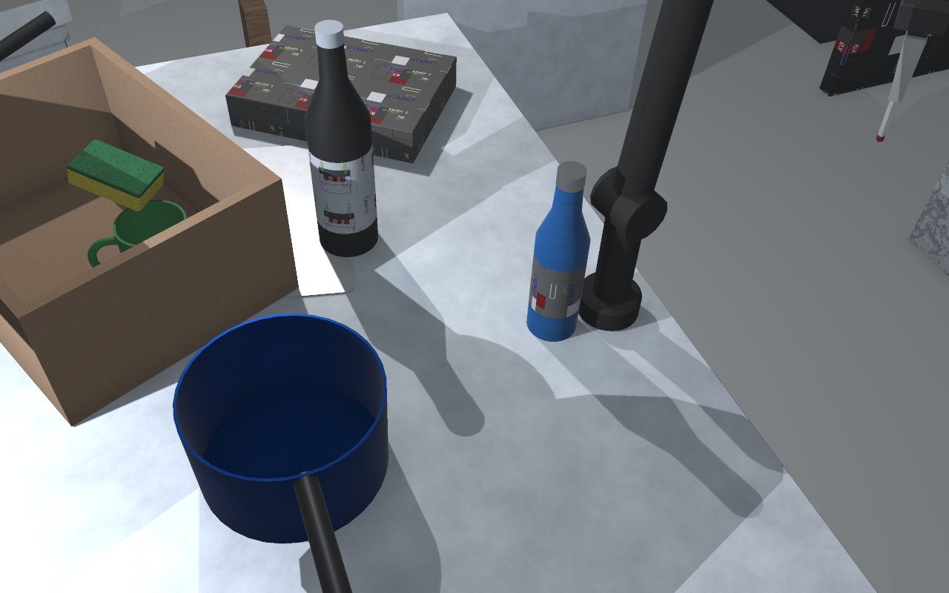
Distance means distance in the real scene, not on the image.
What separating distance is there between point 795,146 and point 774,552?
6.958 feet

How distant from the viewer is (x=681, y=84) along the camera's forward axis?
85.9 centimetres

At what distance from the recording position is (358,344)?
916 mm

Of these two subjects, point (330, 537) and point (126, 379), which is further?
point (126, 379)

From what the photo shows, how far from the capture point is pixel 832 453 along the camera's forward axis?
6.496 feet

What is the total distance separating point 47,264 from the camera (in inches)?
44.07

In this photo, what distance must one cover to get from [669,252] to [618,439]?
1514 mm

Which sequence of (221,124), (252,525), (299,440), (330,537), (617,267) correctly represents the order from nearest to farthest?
(330,537) < (252,525) < (299,440) < (617,267) < (221,124)

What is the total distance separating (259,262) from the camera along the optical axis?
1032 mm

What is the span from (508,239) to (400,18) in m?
1.369

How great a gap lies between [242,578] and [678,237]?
183.3cm

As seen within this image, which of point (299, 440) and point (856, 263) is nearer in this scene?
point (299, 440)

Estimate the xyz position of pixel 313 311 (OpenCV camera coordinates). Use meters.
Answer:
(-0.193, 0.018, 1.085)

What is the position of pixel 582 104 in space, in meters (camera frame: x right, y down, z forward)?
(0.331, -0.588, 2.771)

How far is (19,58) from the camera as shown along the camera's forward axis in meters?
2.701

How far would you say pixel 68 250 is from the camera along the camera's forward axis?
3.730 ft

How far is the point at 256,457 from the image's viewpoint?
0.935 metres

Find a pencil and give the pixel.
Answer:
(886, 121)
